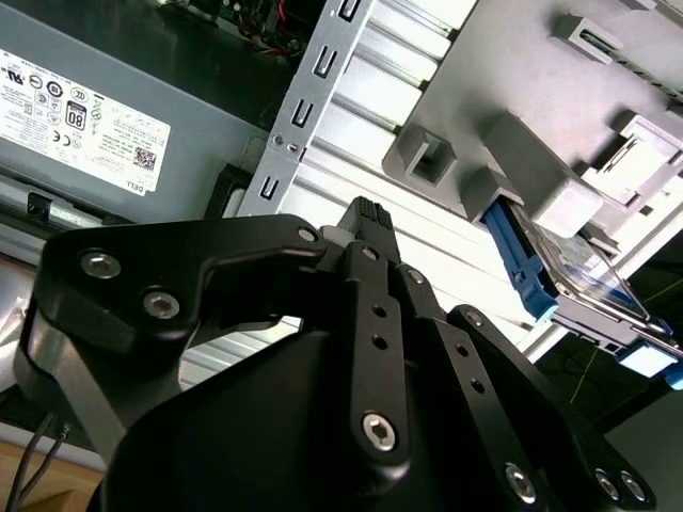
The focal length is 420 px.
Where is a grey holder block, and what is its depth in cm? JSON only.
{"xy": [502, 128], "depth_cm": 32.4}
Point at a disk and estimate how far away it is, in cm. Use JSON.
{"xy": [582, 268], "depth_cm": 28.4}
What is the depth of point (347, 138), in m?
0.354
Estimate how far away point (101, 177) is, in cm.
21.1
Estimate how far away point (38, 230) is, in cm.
21.8
